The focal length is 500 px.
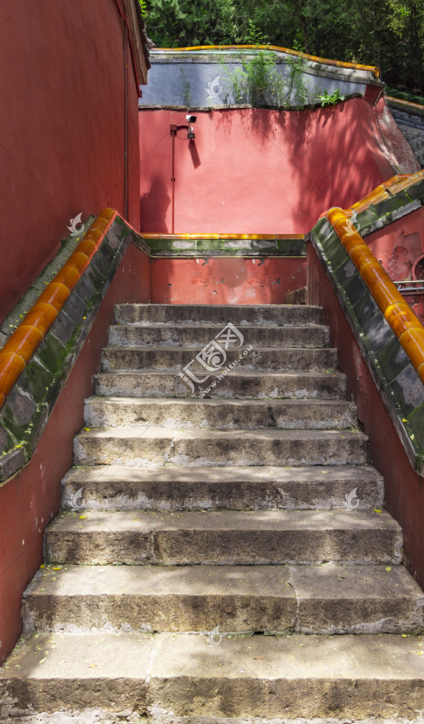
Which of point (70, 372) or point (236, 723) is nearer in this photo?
point (236, 723)

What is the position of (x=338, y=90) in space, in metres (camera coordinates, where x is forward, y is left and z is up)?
(8.44, -2.15, 4.63)

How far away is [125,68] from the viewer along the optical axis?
603cm

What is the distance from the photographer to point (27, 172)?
9.60 ft

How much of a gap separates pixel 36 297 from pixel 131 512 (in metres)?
1.37

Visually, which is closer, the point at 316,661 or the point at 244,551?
the point at 316,661

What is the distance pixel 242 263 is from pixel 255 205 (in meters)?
2.83

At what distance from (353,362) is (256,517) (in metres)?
1.26

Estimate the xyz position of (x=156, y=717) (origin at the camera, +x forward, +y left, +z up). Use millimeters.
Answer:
(2033, 228, -1446)

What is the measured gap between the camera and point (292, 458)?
9.79ft

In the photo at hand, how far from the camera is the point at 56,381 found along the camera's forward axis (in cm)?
261

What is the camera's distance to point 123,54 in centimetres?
588

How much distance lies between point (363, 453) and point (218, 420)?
0.90 meters

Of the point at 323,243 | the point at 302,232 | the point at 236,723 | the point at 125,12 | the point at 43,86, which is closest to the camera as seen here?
the point at 236,723

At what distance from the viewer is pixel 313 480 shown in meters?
2.76

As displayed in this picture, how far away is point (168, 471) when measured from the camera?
287 centimetres

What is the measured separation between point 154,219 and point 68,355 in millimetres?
6591

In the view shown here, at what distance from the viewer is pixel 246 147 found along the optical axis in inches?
350

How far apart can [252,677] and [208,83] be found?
9458 mm

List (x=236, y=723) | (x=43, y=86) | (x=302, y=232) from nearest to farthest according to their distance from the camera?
(x=236, y=723) < (x=43, y=86) < (x=302, y=232)

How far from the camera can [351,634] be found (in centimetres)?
230

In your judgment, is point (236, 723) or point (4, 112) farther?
point (4, 112)

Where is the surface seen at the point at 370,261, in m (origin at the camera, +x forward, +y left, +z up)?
(3.39, -1.08, 0.69)
